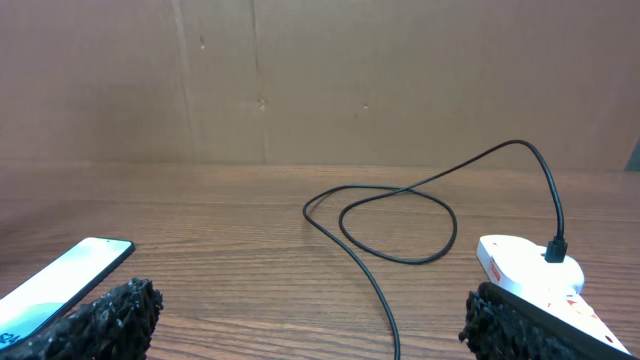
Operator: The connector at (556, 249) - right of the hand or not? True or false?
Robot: true
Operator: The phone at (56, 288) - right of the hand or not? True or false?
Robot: false
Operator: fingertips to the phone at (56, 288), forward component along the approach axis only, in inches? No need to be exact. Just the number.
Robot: 7
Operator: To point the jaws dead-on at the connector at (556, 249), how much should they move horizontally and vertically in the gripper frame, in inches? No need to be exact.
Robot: right: 8, then down: 4
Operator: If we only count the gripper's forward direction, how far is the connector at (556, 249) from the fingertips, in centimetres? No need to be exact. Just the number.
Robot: 16
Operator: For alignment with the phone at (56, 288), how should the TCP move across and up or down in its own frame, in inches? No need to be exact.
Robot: left: 11, then down: 7
